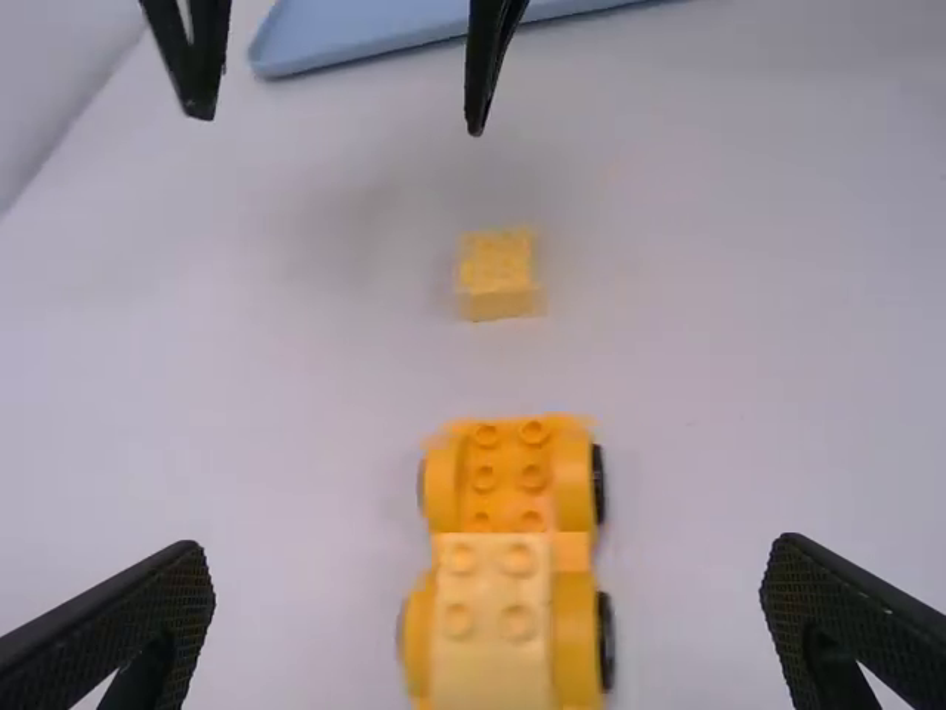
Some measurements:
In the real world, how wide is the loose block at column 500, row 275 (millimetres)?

35 millimetres or so.

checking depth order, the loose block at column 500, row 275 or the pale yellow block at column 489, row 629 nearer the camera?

It's the pale yellow block.

